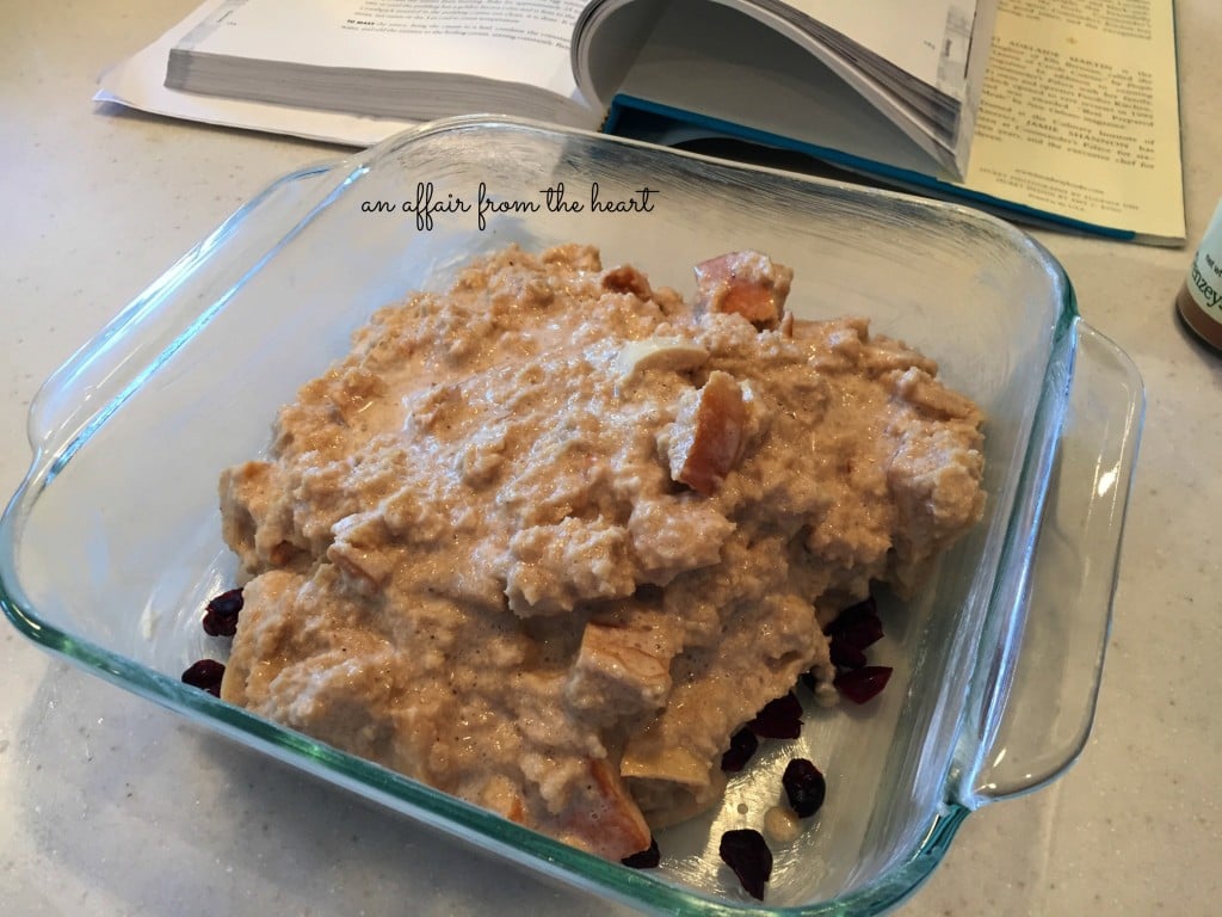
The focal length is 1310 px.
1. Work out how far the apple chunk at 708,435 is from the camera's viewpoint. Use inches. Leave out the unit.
13.1
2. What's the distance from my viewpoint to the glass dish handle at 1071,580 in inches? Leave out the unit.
12.7
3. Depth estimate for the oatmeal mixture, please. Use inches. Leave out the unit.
12.9
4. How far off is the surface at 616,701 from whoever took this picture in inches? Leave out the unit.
12.6
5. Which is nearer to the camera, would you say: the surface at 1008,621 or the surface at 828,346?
surface at 1008,621
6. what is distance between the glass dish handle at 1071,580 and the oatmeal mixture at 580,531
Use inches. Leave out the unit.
4.8
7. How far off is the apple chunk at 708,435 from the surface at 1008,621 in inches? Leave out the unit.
3.4
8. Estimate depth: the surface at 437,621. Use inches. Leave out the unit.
13.2
